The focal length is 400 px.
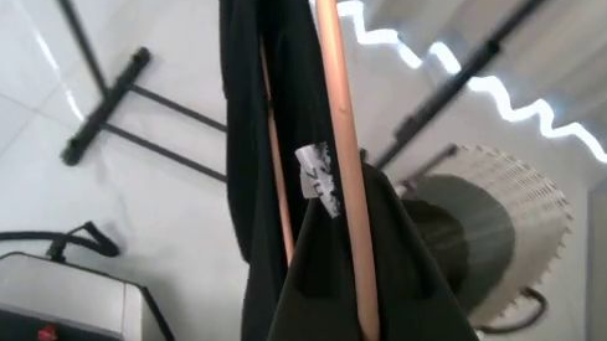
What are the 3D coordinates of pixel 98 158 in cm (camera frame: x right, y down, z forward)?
(-54.1, -3.3, 107.0)

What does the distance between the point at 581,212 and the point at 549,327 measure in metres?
0.447

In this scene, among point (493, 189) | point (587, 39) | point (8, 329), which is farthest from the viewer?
point (587, 39)

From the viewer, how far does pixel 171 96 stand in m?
1.172

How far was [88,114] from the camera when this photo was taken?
1097 mm

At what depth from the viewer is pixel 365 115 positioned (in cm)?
130.9

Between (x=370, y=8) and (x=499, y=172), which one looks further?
(x=370, y=8)

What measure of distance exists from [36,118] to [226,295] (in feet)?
2.241

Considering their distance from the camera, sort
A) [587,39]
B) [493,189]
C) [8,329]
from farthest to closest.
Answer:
[587,39]
[493,189]
[8,329]

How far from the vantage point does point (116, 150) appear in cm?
108.7

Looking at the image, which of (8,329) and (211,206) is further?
(211,206)

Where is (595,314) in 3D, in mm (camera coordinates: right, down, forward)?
(931, 459, 1214)

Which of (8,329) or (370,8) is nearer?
(8,329)

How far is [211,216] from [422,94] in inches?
32.47

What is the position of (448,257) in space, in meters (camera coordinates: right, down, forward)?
(0.376, 0.225, 1.015)

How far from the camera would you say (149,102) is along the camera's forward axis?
1148 millimetres

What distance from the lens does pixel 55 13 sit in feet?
3.822

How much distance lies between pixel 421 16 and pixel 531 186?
728mm

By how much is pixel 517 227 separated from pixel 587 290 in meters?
0.664

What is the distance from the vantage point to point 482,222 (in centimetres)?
96.3

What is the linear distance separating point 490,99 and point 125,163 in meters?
1.246

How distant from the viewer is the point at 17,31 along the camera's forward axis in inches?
44.23

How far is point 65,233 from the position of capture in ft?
3.197
